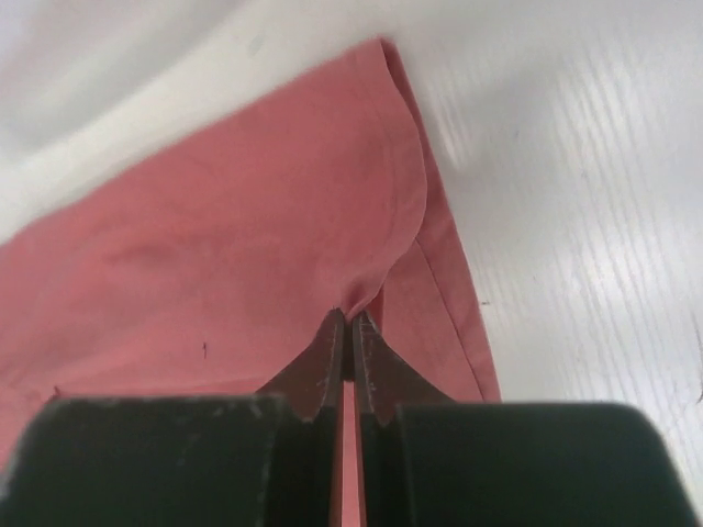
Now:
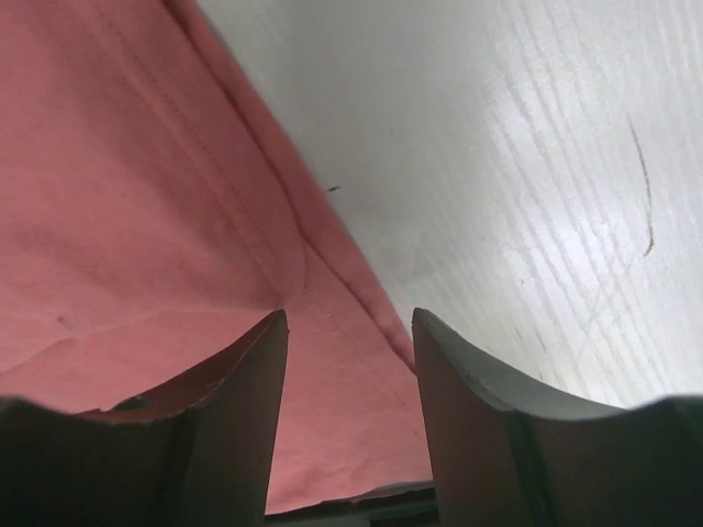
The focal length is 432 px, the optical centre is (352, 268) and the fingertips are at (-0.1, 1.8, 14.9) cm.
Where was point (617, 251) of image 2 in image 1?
[676, 394]
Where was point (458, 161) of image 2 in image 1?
[572, 306]
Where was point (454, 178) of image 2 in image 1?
[566, 315]
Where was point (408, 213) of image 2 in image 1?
[530, 331]
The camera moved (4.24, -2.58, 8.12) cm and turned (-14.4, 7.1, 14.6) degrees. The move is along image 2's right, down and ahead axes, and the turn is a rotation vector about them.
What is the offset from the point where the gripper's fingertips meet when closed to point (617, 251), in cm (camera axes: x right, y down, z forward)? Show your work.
In image 1: (676, 394)
Lens distortion: small
Corrected for the turn = (676, 394) rotated by (14.4, -7.1, -14.6) degrees = (601, 207)
Shift in y = 207 - 251 = -44 px
Pixels from centre = 207 - 268 = -61 px
Depth = (focal length * move down - pixels from centre * move ahead) / shift = (432 * (-2.58) - (-61) * 8.12) / (-44) = (-1114.56 - (-495.32)) / (-44) = -619.24 / (-44) = 14.1 cm
Right of the camera = (x - centre x) * depth / focal length = (617 - 352) * 14.1 / 432 = 8.6 cm
Down from the camera = (y - centre y) * depth / focal length = (251 - 268) * 14.1 / 432 = -0.6 cm
Offset = (right, down, depth) - fingertips = (8.6, -0.6, 14.1) - (-0.1, 1.8, 14.9) = (8.7, -2.4, -0.8) cm
Between the fingers? no
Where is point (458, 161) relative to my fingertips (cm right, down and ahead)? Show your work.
In image 1: (572, 306)
Lens distortion: small
Corrected for the turn = (572, 306) rotated by (14.4, -7.1, -14.6) degrees = (502, 150)
Shift in x = 502 - 458 = 44 px
Pixels from centre = 502 - 352 = 150 px
Depth = (focal length * move right - pixels from centre * move ahead) / shift = (432 * 4.24 - 150 * 8.12) / 44 = (1831.68 - 1218) / 44 = 613.68 / 44 = 13.9 cm
Right of the camera = (x - centre x) * depth / focal length = (458 - 352) * 13.9 / 432 = 3.4 cm
Down from the camera = (y - centre y) * depth / focal length = (161 - 268) * 13.9 / 432 = -3.4 cm
Offset = (right, down, depth) - fingertips = (3.4, -3.4, 13.9) - (-0.1, 1.8, 14.9) = (3.5, -5.2, -1.0) cm
Between the fingers? no
